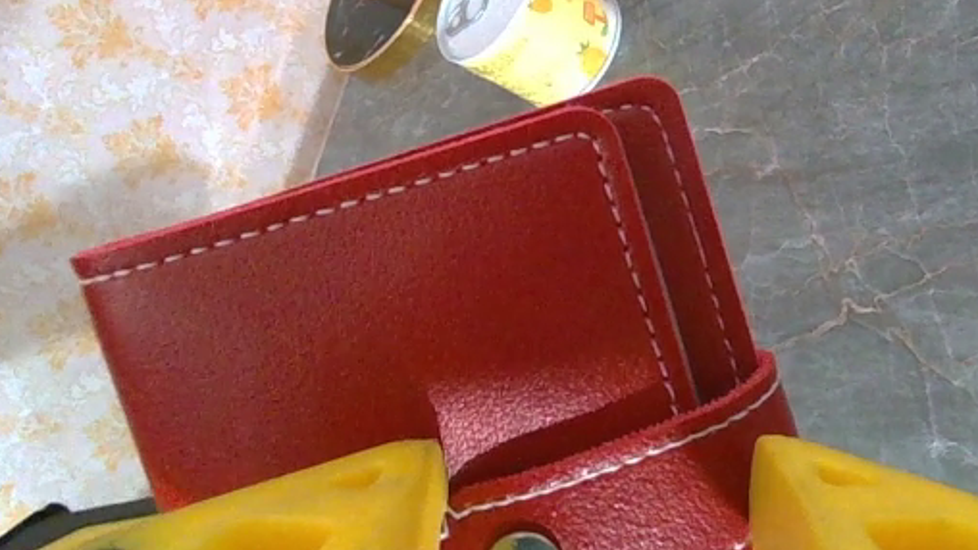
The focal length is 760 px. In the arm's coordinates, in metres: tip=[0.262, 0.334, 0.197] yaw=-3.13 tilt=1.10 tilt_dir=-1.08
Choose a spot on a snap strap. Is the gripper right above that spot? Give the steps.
Snap strap: at (551, 506)
Where the gripper would land: (597, 472)
Offset right in the picture ~ -0.002 m
Offset up in the picture ~ -0.004 m
Picture right, in the arm's axes = (cos(yaw), sin(yaw)) = (cos(-3.13), sin(-3.13)) = (-1.000, -0.012)
Picture up, in the arm's axes = (-sin(yaw), cos(yaw)) = (0.012, -1.000)
Move = offset right * picture right + offset up * picture up = -0.002 * (-1.000, -0.012) + (-0.004) * (0.012, -1.000) = (0.002, 0.004) m
Goal = tip + move = (0.262, 0.334) + (0.002, 0.004) = (0.264, 0.338) m
Length of the move = sqrt(0.002**2 + 0.004**2) = 0.004 m
Lined up (within 0.02 m)? 0.004 < 0.02, so yes
